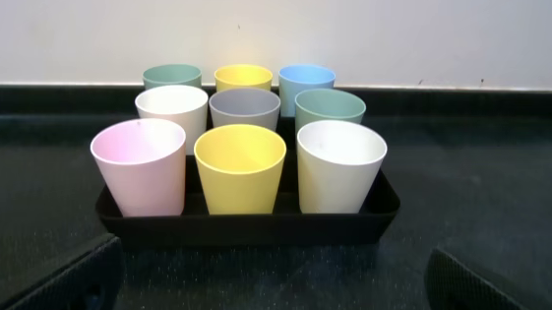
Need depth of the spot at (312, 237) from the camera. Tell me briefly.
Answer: The camera sees the spot at (312, 237) at a depth of 27.9 cm.
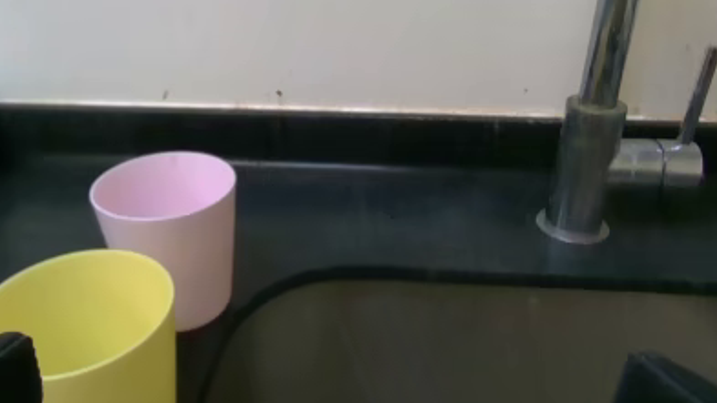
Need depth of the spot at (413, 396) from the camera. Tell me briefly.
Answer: The camera sees the spot at (413, 396) at a depth of 42.5 cm.
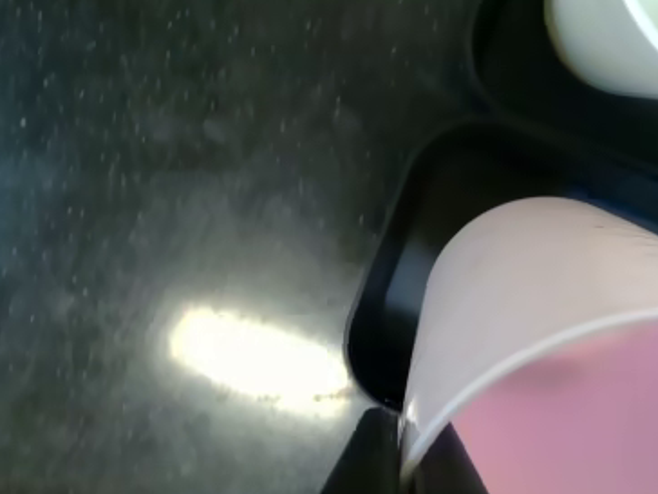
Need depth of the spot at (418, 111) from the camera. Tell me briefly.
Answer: The camera sees the spot at (418, 111) at a depth of 19.3 cm.
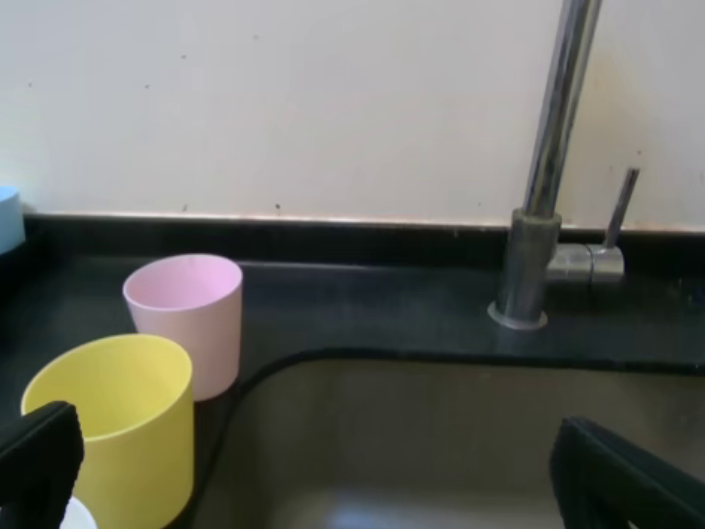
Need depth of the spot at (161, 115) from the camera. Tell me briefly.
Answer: The camera sees the spot at (161, 115) at a depth of 45.2 cm.
